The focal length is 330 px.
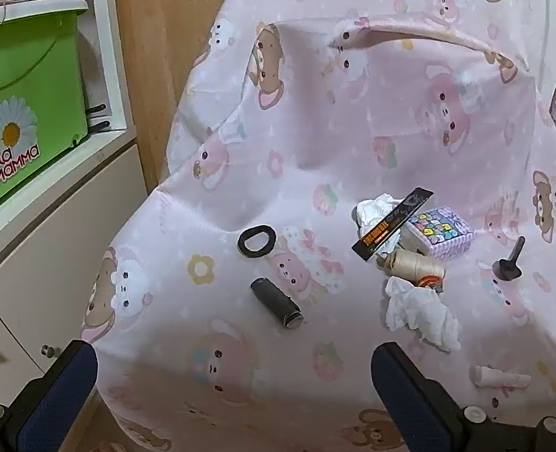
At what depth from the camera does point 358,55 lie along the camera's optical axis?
0.913 ft

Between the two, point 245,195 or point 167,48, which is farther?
point 167,48

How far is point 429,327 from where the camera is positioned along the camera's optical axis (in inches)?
8.53

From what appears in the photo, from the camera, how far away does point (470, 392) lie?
181 millimetres

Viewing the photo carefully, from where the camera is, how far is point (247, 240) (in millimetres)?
314

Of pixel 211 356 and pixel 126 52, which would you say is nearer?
pixel 211 356

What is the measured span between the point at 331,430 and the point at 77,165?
49.2 centimetres

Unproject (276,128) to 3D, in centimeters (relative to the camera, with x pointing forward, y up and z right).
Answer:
(31.7, 9.7, 0.0)

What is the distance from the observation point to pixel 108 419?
511 millimetres

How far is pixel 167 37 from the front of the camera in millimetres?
626

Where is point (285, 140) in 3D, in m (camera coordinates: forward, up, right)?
(0.325, 0.086, 0.009)

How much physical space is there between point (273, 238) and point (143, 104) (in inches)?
23.54

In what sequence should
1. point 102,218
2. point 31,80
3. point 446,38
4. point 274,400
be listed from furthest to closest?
point 102,218
point 31,80
point 446,38
point 274,400

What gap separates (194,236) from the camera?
30.5 cm

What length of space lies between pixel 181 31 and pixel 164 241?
57.1 centimetres

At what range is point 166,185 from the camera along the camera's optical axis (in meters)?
0.304

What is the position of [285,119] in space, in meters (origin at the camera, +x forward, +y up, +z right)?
(0.316, 0.106, 0.009)

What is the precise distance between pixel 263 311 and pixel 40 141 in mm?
441

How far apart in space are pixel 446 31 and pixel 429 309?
257 millimetres

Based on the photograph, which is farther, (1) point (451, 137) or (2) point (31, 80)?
(2) point (31, 80)

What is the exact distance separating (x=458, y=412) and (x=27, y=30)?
1.857 ft

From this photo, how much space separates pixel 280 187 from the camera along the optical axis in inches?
13.18

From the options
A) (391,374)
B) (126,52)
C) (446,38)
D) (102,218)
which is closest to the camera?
(391,374)
